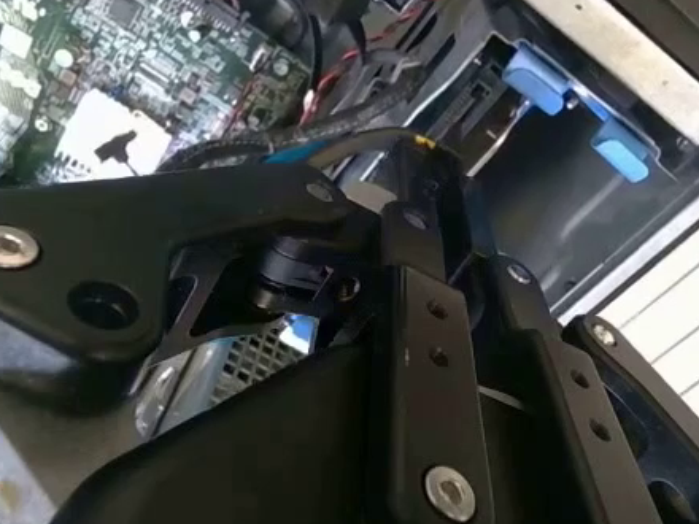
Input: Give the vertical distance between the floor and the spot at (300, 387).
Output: 238 mm
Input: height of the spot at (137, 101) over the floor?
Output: 0 mm
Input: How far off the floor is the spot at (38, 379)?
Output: 247 mm
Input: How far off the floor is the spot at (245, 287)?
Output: 208 mm
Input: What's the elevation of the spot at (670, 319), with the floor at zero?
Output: 0 mm
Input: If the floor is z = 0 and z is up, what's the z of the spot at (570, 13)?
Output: 155 mm
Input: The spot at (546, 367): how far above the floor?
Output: 226 mm
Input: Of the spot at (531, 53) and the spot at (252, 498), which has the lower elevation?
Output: the spot at (531, 53)
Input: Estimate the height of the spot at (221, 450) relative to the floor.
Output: 251 mm
